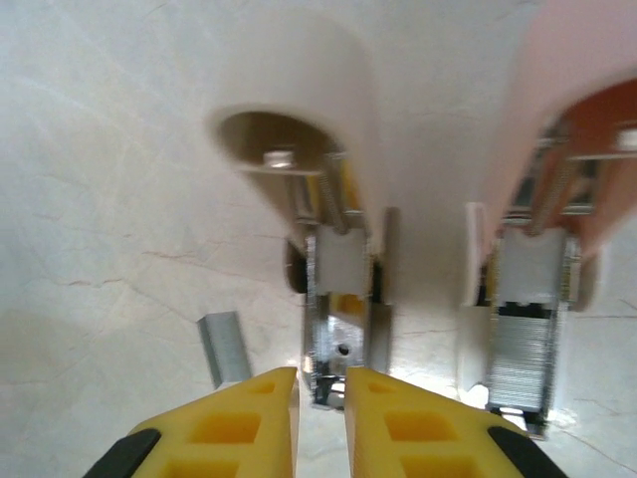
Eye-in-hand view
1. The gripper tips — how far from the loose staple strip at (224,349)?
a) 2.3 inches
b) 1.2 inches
a) 2.3 inches
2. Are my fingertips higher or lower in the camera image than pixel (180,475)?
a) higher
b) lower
a) higher
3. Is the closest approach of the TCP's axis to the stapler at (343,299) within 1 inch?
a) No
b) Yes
b) Yes
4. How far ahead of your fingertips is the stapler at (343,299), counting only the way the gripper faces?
0.8 inches
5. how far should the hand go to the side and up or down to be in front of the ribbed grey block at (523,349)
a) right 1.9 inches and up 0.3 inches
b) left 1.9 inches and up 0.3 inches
a) right 1.9 inches and up 0.3 inches
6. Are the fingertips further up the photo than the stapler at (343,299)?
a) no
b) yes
a) no
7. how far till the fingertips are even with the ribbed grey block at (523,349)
0.2 inches
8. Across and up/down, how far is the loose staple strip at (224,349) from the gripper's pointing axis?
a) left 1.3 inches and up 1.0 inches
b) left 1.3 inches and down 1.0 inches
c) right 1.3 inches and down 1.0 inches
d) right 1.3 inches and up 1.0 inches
b) left 1.3 inches and down 1.0 inches
